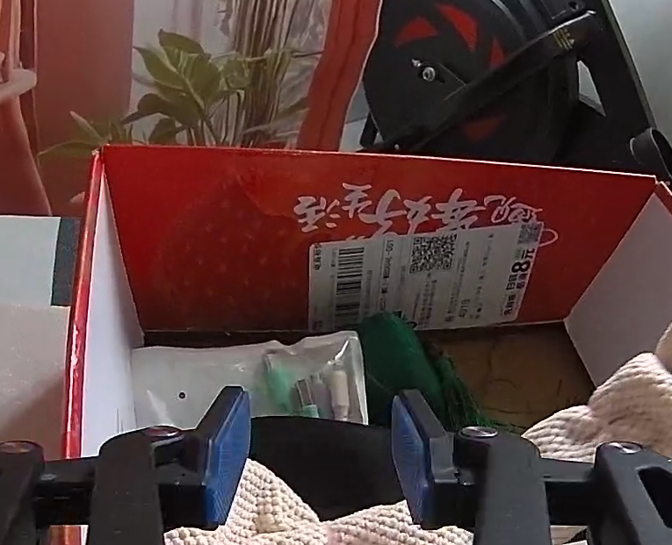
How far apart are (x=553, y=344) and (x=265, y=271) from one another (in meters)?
0.201

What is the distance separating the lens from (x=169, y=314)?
1.117 ft

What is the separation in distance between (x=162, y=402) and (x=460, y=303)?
0.600 feet

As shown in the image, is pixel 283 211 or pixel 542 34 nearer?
pixel 283 211

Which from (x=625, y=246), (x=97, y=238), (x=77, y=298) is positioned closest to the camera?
(x=77, y=298)

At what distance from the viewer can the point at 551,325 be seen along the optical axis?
0.422 meters

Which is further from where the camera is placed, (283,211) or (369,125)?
(369,125)

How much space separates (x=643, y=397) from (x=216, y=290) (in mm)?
213

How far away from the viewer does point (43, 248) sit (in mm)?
408

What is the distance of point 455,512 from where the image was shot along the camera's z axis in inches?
3.89

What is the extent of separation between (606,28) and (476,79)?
0.832 feet

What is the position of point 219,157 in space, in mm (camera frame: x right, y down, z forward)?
(-52, -51, 287)

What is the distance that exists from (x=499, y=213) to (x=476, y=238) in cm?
1.9

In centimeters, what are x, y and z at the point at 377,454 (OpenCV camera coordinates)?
(1.8, 7.8, 27.3)

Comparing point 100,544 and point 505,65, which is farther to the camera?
point 505,65

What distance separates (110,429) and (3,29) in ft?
1.767

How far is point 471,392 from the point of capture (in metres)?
0.366

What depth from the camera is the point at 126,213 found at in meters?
0.294

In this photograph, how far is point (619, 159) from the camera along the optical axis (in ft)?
3.273

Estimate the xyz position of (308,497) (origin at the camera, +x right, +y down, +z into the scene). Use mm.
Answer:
(-11, 94, 263)

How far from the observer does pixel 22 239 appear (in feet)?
1.342

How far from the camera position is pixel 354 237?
33.2 centimetres

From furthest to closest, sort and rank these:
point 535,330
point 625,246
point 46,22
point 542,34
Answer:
point 542,34, point 46,22, point 535,330, point 625,246
